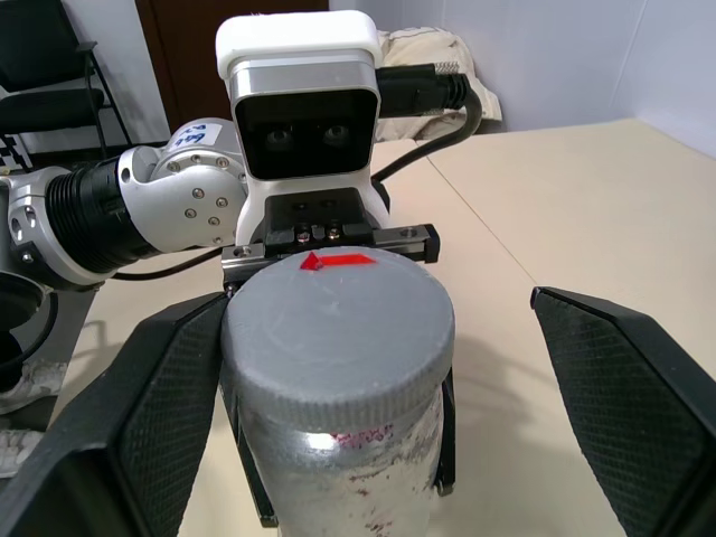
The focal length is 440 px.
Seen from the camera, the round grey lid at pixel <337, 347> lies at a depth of eight centimetres.
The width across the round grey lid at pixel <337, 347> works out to four centimetres.
